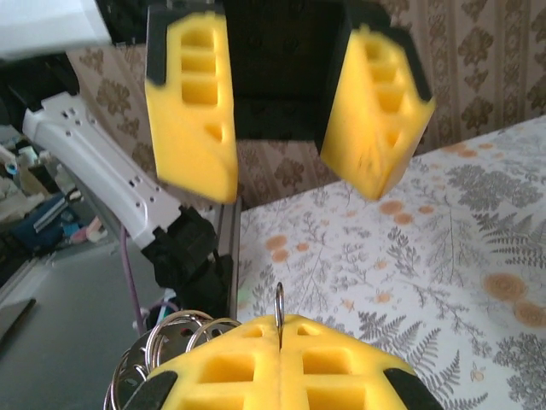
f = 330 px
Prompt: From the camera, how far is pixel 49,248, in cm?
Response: 86.7 centimeters

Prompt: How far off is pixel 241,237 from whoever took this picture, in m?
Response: 0.627 meters

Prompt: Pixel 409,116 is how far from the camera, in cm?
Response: 11.0 centimeters

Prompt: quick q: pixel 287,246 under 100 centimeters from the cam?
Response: yep

